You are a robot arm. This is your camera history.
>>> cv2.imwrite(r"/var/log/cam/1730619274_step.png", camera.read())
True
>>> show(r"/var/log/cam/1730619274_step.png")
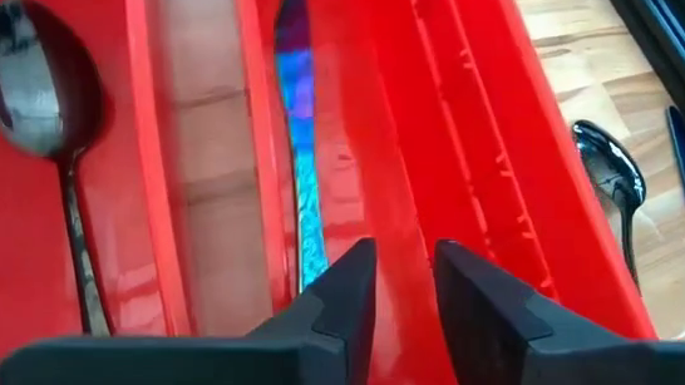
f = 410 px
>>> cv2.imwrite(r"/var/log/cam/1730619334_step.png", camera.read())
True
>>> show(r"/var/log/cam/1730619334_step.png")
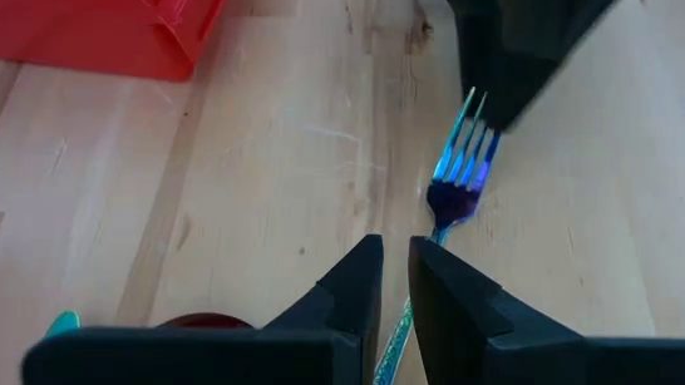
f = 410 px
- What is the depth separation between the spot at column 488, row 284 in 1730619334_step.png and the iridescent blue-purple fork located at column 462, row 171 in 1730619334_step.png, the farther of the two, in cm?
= 12.0
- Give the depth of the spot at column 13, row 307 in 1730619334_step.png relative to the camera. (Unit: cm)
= 18.8
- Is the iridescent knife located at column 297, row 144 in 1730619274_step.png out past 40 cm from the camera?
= no
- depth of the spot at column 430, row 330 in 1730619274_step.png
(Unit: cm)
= 19.6
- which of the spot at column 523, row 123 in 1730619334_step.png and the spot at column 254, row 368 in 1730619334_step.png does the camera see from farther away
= spot at column 523, row 123 in 1730619334_step.png
